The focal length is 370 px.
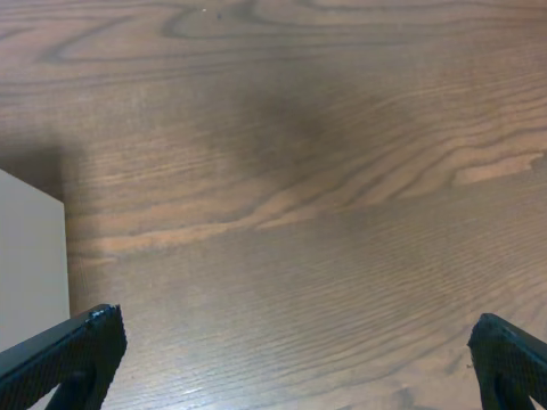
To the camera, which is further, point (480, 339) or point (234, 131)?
point (234, 131)

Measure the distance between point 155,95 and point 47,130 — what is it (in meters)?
0.118

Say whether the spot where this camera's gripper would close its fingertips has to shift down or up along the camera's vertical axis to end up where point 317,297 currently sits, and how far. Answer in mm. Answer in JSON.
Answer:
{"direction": "down", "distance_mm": 57}

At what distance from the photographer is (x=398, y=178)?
1.309 feet

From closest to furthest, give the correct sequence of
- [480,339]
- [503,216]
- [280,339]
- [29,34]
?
1. [480,339]
2. [280,339]
3. [503,216]
4. [29,34]

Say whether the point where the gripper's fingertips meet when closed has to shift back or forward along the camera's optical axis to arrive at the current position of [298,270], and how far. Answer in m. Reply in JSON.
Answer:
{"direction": "forward", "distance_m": 0.275}

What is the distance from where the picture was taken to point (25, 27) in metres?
0.439

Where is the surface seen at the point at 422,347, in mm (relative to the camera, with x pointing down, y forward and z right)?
(139, 351, 145)

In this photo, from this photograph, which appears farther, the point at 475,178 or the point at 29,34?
the point at 29,34

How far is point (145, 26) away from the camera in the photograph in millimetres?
444

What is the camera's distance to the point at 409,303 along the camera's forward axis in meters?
0.363

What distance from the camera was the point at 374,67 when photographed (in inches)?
17.21

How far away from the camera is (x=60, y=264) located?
1.162 ft

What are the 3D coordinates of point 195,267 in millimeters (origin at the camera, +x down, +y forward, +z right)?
(61, 369, -76)

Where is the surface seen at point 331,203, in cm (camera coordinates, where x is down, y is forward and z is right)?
(-0.2, 39.0, 6.2)

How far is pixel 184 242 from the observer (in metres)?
0.375

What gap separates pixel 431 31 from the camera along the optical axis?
455mm

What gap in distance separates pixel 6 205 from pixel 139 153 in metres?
0.137

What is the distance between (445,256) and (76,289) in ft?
1.205

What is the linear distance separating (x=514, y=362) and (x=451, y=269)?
328mm

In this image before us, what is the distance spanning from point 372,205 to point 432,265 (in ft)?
0.287

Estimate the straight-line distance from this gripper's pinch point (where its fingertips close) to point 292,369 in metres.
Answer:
0.277

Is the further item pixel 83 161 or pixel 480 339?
pixel 83 161

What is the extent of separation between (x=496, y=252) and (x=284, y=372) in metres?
0.253

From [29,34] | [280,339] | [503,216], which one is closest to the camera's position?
[280,339]

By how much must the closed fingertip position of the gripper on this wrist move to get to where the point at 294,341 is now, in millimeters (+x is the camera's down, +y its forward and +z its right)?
(95, 256, 15)

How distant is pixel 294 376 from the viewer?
34.3 centimetres
